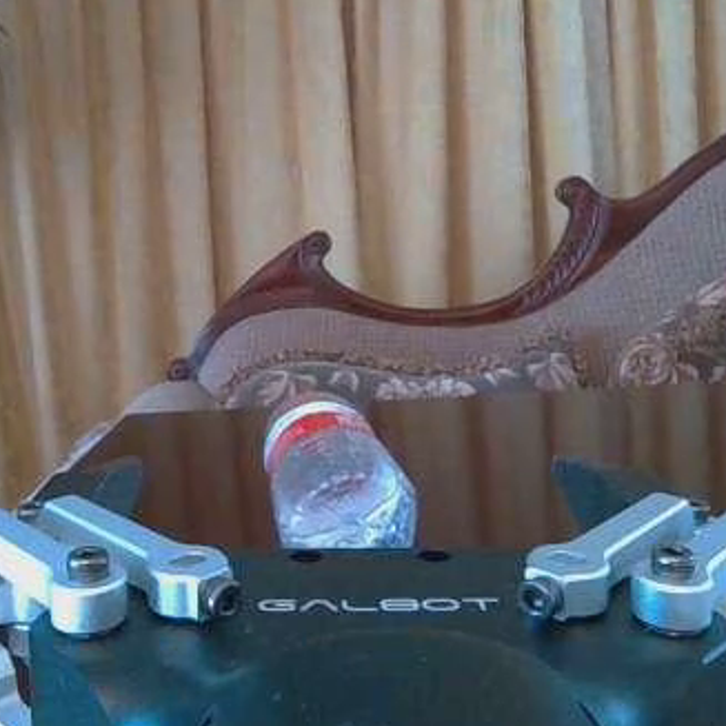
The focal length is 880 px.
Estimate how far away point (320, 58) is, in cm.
236.7
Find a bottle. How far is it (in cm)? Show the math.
Location: (338, 474)
Edge pixels: (267, 475), (405, 475)
Apparent span = 405 - 267 = 138 px
Actual span ≈ 6.8 cm
Distance from the camera = focal length * actual span / apparent span = 880 * 6.8 / 138 = 43.4 cm
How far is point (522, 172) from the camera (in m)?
2.358
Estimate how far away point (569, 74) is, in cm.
231.2
